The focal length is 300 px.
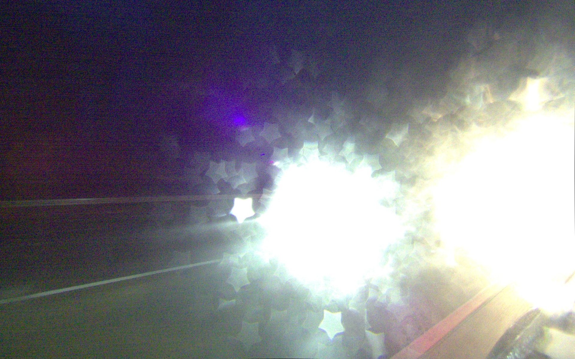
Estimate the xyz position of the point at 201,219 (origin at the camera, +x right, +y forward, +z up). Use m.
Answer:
(-3.26, 11.81, -1.64)

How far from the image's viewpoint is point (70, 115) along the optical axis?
23.1m

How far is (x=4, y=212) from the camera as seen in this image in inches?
547

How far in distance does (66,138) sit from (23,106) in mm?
12917

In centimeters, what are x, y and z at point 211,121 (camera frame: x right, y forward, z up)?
(-701, 2874, 507)

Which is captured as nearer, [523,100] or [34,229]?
[523,100]

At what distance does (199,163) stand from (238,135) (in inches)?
238

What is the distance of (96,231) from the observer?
8520 mm

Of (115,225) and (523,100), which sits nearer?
(523,100)

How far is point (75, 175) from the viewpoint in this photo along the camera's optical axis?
23.1 meters

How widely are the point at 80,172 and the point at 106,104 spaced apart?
54.2 feet

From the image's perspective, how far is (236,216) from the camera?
12661 millimetres

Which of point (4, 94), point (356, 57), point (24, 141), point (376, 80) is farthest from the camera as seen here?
point (4, 94)

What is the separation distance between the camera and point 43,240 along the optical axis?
7132 millimetres

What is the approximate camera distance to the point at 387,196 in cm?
490

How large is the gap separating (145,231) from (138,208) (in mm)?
10065

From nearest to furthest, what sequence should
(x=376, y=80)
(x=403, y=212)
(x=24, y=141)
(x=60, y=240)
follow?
1. (x=376, y=80)
2. (x=403, y=212)
3. (x=60, y=240)
4. (x=24, y=141)

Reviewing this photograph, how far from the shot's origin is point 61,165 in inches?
827

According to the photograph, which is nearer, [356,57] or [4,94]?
[356,57]

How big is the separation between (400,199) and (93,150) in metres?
40.1

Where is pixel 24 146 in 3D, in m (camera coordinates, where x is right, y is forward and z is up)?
(-19.73, 22.63, 2.17)

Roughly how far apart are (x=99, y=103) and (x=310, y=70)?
138 ft

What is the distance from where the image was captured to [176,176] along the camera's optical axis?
29.3 metres
